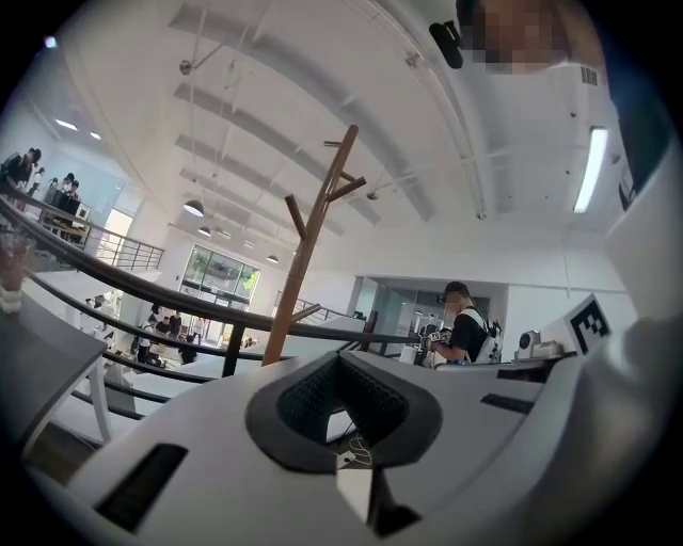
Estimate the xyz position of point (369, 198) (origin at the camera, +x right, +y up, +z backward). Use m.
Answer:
(0.496, 1.127, -2.321)

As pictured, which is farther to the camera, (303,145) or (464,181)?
(303,145)

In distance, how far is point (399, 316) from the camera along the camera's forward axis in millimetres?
5134

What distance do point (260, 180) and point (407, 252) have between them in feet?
13.60

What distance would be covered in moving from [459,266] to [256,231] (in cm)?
651.7

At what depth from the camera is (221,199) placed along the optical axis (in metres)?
4.24

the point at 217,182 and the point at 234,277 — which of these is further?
the point at 234,277

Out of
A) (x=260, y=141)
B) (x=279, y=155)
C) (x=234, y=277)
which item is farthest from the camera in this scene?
(x=234, y=277)

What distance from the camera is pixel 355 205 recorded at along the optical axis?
3.79 meters

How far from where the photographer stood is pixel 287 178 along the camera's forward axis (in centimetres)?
350.8

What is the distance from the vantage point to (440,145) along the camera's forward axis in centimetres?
173.4

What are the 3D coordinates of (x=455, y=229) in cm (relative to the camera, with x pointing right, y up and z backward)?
(260.5, 93.5, -303.6)

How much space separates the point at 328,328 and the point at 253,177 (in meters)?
4.25

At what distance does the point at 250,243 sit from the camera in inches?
229.84

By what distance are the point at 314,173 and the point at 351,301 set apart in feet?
11.21

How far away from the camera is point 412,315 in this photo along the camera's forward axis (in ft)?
15.95

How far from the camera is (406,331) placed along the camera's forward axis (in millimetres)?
4838
